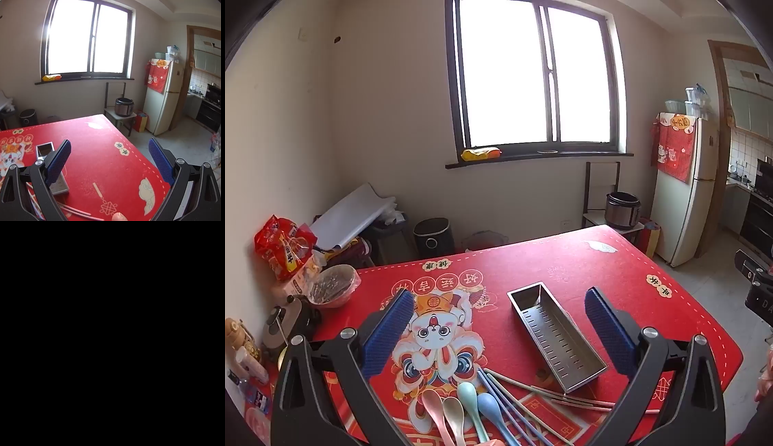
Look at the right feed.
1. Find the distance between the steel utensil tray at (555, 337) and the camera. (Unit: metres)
0.408
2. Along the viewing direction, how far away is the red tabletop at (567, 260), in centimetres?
65.1
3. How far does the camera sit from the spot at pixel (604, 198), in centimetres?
164.5
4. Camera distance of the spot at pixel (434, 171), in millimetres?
1266
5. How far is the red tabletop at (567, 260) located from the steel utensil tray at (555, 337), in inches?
11.6
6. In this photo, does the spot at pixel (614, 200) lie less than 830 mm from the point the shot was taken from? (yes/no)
no
